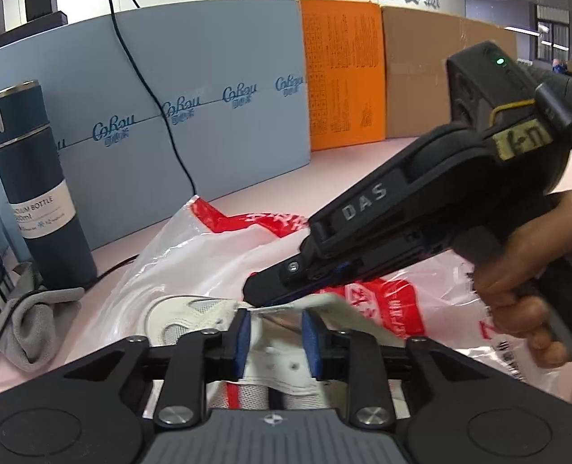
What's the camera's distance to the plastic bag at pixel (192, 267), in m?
About 0.310 m

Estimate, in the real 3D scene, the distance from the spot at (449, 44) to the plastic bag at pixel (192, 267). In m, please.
About 0.680 m

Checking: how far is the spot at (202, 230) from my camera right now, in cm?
About 35.3 cm

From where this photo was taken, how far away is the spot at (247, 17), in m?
About 0.388 m

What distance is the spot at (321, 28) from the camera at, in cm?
About 51.5 cm

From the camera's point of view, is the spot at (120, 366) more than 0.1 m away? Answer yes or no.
No

